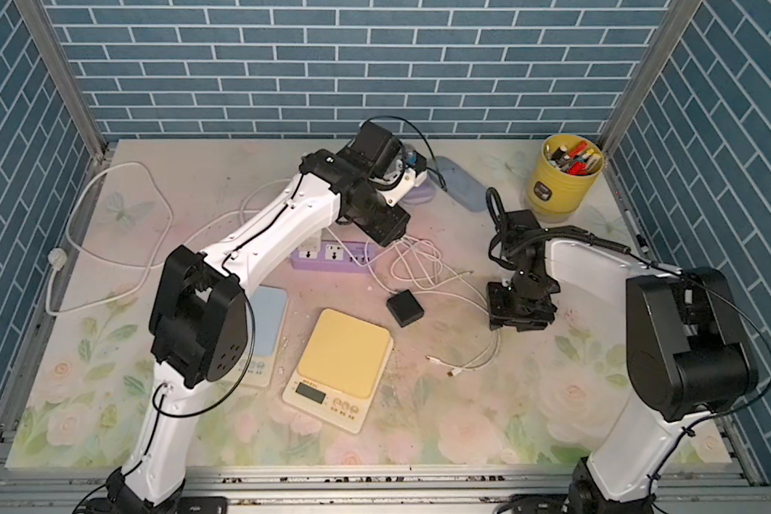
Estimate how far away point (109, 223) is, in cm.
110.2
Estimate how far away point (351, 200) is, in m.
0.669
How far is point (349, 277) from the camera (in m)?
0.998
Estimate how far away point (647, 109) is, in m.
1.136
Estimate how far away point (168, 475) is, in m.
0.621
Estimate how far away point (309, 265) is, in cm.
101.8
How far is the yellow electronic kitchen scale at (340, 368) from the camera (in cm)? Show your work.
True span ≈ 17.7 cm
Edge pixels: (319, 419), (360, 317)
Apparent span = √((360 - 319)² + (419 - 317)²) = 110 px
Focal length ≈ 530 px
Depth = focal length · true span / apparent span = 530 · 17.7 / 110 = 85.3 cm
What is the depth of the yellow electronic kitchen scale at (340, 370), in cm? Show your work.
True span ≈ 13.6 cm
Edge pixels: (301, 354), (378, 385)
Apparent span = √((378 - 301)² + (385 - 354)²) = 83 px
Depth = focal length · true span / apparent span = 530 · 13.6 / 83 = 86.8 cm
